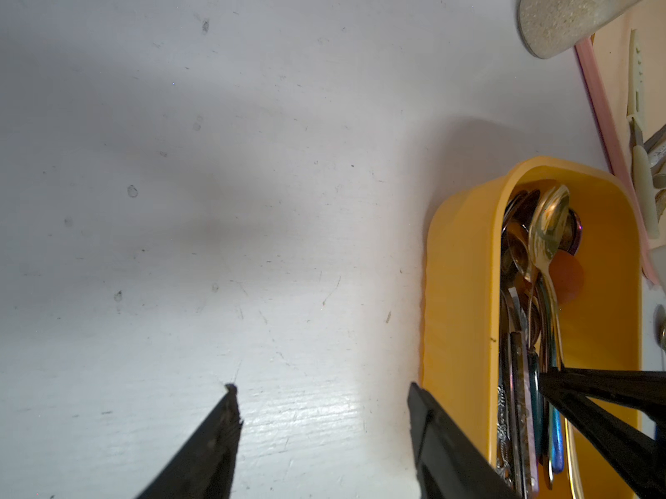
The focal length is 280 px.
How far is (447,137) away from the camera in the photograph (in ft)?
0.730

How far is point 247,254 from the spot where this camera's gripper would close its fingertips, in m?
0.090

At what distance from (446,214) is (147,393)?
0.199 meters

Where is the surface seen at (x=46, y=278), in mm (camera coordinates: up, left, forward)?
(-12, 128, 121)

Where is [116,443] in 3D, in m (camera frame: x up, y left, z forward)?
(-0.087, 0.105, 0.133)

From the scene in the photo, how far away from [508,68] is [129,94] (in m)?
0.295

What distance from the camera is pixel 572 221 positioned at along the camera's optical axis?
23.4 cm

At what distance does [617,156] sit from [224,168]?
1.348 ft

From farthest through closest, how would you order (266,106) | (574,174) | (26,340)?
(574,174), (266,106), (26,340)

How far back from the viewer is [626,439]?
164mm

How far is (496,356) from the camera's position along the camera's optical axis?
0.484 feet

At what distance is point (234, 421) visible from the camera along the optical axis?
0.086 meters

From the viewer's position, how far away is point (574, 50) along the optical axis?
298mm

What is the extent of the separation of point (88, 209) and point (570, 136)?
40.6 centimetres

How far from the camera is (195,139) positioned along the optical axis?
146mm

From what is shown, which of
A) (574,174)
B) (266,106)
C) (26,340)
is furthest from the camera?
(574,174)

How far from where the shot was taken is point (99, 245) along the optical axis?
129 mm

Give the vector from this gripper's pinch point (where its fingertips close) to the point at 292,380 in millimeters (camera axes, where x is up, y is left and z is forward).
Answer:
(-25, 22, 74)

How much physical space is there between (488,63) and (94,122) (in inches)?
11.34

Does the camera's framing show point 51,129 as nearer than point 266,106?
Yes

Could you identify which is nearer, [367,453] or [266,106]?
[266,106]

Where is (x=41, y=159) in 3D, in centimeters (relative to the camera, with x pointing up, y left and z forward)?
(3.8, 13.0, 12.0)

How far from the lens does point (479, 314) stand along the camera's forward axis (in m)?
0.155

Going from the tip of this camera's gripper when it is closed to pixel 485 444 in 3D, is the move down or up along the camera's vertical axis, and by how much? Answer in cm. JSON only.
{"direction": "down", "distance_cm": 4.6}

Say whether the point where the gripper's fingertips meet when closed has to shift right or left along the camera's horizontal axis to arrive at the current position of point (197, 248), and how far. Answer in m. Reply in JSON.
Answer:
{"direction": "left", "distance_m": 0.069}

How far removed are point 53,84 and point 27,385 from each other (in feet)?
0.414

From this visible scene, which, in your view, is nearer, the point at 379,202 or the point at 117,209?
the point at 117,209
